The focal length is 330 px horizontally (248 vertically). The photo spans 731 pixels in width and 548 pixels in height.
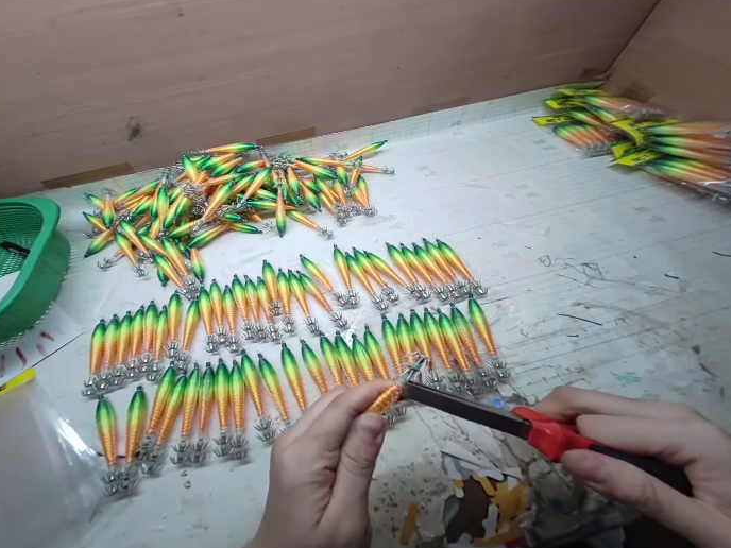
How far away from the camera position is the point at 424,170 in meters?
0.50

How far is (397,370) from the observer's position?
345mm

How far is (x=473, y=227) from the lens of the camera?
0.45 metres

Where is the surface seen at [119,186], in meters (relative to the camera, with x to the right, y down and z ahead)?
(-0.359, -0.168, 0.425)

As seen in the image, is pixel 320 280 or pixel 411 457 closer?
pixel 411 457

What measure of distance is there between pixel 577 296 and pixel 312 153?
16.82 inches

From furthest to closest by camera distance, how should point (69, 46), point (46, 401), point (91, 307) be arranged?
point (91, 307)
point (46, 401)
point (69, 46)

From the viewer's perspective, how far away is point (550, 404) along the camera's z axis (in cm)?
23.2

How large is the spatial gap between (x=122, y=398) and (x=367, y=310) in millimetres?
276

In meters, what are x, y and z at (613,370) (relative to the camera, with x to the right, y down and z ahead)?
(0.225, 0.114, 0.365)

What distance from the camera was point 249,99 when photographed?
0.37m

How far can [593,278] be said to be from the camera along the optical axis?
1.364 feet

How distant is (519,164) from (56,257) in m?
0.66

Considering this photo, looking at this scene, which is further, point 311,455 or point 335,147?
point 335,147

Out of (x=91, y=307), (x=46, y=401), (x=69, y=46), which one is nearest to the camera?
(x=69, y=46)

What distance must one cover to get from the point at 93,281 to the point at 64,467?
0.26 meters

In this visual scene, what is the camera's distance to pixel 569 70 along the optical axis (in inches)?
20.07

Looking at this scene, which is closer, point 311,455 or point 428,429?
point 311,455

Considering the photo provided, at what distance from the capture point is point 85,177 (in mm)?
399

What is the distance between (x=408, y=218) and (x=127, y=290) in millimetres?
383

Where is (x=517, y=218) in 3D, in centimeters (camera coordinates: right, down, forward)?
(19.5, -10.0, 46.0)

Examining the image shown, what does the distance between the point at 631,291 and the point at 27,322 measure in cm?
68.0

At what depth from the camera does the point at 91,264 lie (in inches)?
16.05
